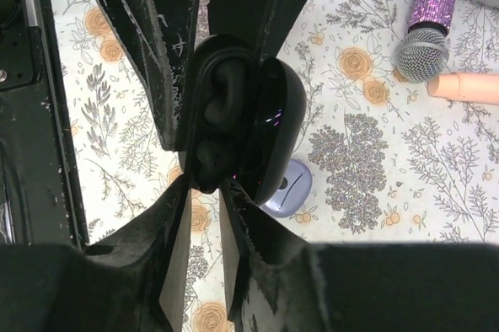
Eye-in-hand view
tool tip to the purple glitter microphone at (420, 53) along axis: 229 mm
